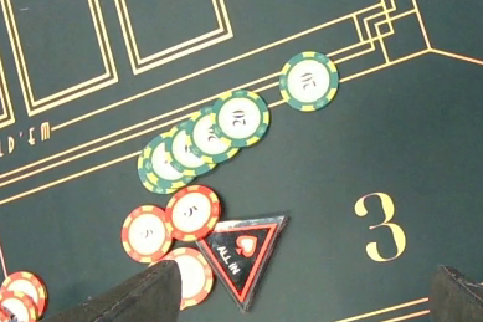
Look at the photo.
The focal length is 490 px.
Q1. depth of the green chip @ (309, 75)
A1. 32.4cm

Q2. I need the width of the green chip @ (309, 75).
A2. 3.9cm

